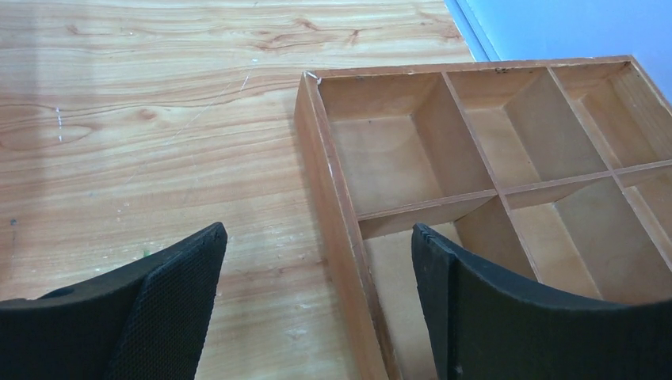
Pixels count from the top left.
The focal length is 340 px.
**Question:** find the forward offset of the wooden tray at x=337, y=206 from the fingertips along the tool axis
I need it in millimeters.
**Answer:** 18 millimetres

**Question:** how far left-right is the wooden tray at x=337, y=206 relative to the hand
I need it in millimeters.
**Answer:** 8 millimetres right

